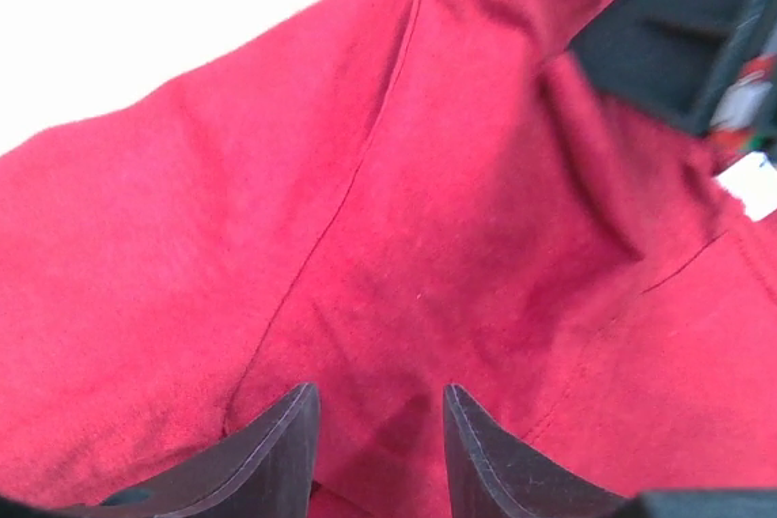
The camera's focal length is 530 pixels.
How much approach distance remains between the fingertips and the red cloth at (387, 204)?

2.2 in

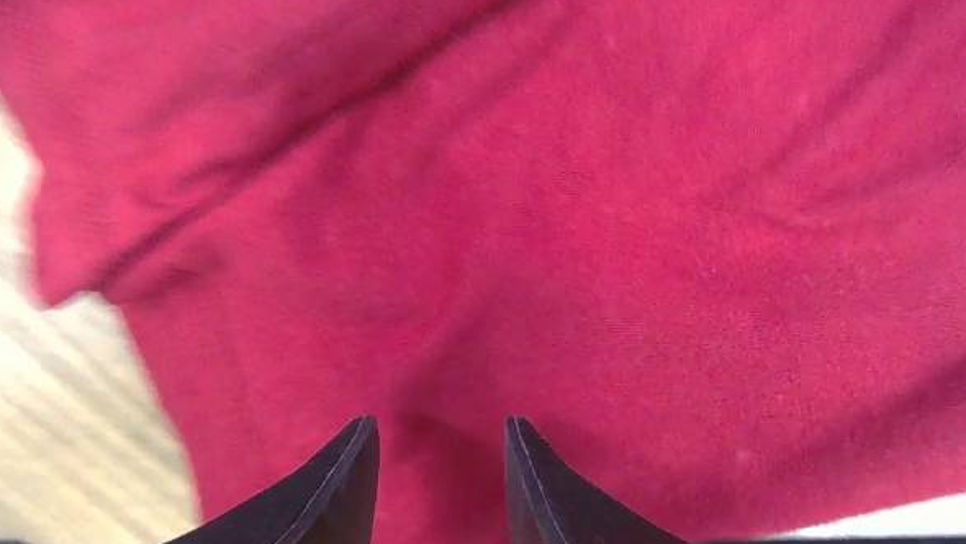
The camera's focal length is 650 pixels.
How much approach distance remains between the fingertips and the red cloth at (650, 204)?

1.5 in

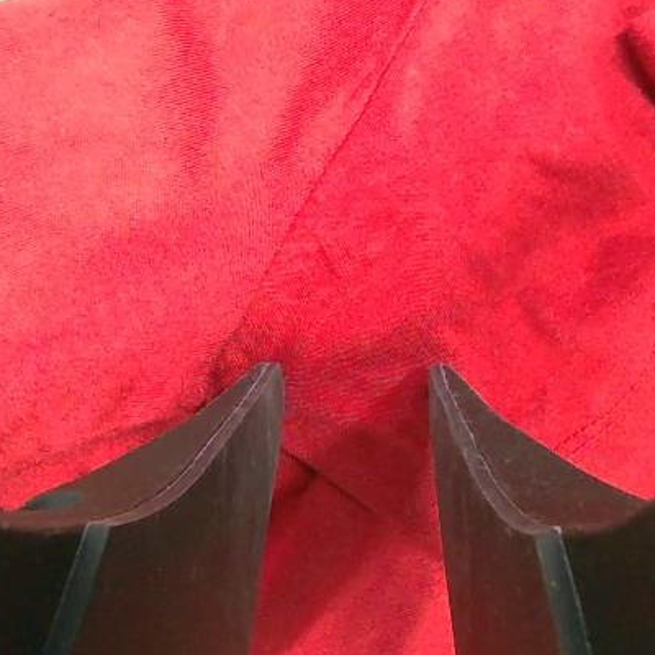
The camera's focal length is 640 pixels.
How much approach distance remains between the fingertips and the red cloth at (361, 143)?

1.6 in

